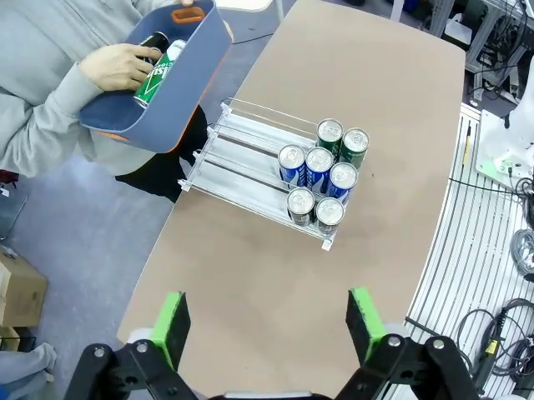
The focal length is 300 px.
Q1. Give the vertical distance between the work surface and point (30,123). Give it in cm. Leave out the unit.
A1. 35.5

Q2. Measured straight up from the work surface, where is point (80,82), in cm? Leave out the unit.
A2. 36.2

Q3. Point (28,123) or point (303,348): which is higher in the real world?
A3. point (28,123)

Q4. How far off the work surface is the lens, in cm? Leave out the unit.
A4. 65.3

